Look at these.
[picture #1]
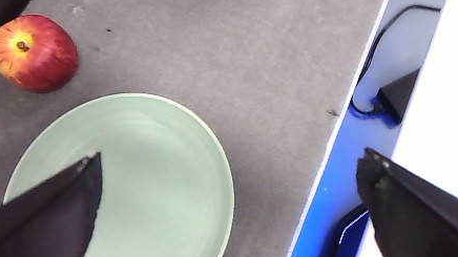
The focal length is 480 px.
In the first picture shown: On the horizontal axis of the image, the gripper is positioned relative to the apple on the right.
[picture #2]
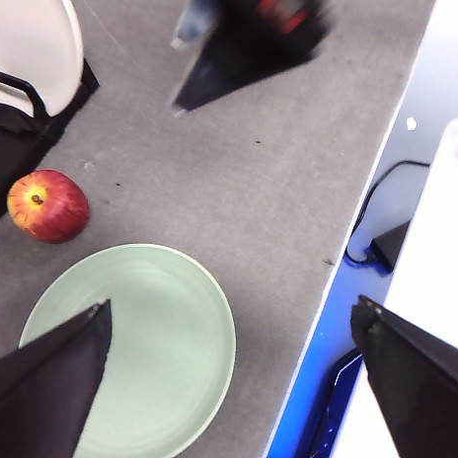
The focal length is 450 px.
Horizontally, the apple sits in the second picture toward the left.
